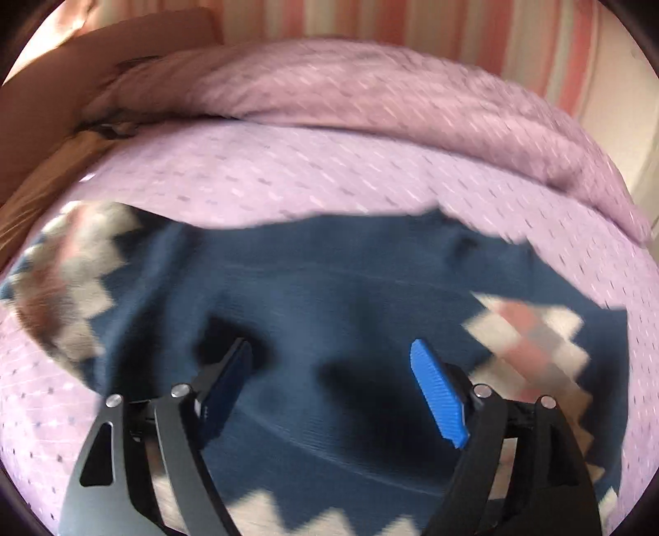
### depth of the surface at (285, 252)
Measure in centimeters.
21.7 cm

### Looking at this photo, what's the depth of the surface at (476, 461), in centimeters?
4.1 cm

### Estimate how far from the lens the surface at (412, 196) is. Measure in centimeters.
29.0 cm

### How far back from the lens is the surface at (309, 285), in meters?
0.196 m

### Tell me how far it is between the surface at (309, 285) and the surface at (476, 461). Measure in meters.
0.167 m

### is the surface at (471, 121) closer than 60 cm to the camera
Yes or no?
Yes

